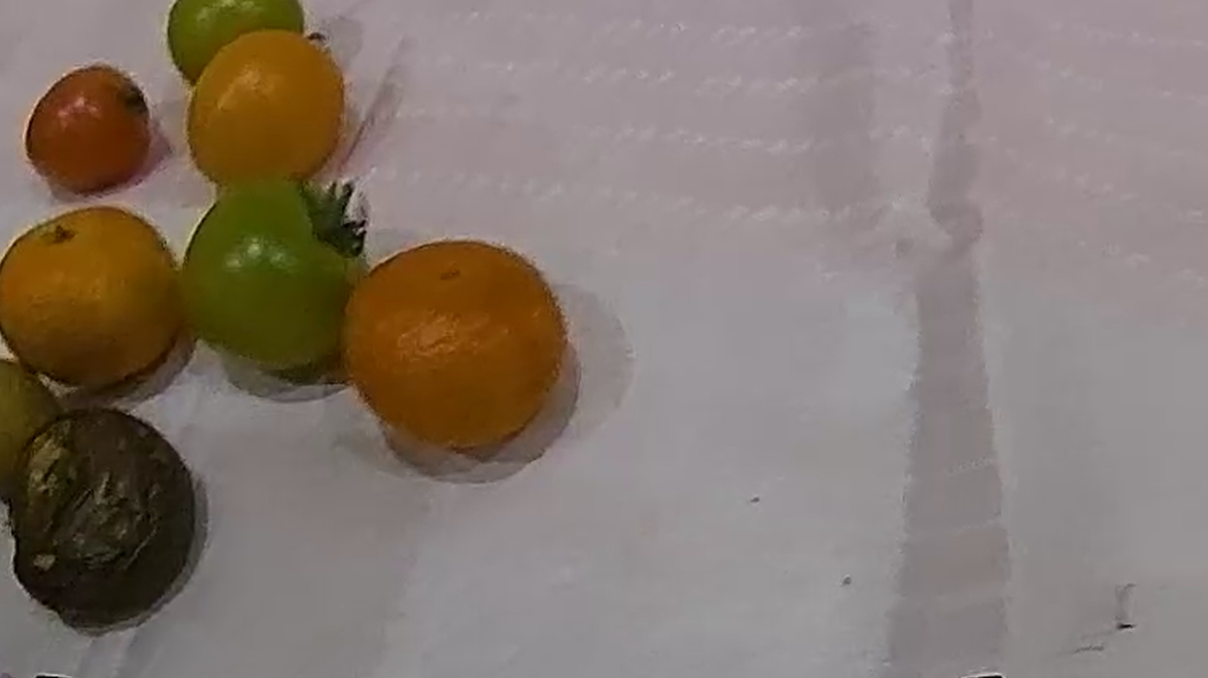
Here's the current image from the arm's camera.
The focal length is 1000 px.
True or false: from the camera, it is false that the big orange seen at 456,344 is left of the dark fruit seen at 105,493?
Options: true | false
true
Which object has less sideways clearance from the picture's right border, the big orange seen at 456,344 or the dark fruit seen at 105,493?
Options: the big orange | the dark fruit
the big orange
